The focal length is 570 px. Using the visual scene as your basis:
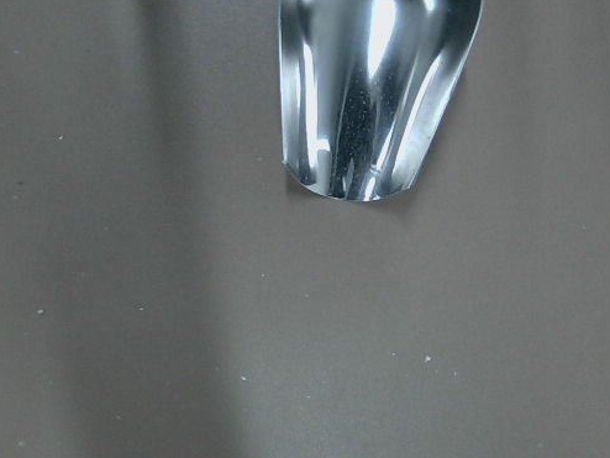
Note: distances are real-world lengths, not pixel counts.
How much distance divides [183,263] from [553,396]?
0.21 m

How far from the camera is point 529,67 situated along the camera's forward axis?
30.9 centimetres

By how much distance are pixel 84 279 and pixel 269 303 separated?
3.99 inches

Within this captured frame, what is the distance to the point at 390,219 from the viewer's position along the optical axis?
310 mm

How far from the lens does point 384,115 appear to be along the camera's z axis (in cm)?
28.7

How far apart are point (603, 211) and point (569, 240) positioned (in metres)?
0.02

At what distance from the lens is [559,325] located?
313 millimetres

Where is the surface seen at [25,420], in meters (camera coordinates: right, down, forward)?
(-0.153, 0.105, 0.309)

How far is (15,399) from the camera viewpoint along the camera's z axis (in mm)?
309

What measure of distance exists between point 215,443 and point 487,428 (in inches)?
5.86

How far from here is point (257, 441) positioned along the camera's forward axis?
0.31 m

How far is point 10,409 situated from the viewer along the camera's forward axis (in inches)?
12.15

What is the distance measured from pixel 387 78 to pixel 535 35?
0.298 ft

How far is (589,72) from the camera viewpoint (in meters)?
0.31

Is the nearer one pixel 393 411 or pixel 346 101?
pixel 346 101

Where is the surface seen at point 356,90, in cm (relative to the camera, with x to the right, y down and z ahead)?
(2.5, -6.9, 28.6)

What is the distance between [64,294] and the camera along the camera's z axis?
308 millimetres

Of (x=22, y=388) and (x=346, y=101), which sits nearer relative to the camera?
(x=346, y=101)

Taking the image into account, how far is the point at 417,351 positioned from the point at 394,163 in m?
0.10

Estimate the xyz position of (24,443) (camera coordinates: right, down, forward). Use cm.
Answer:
(-15.4, 11.8, 30.9)
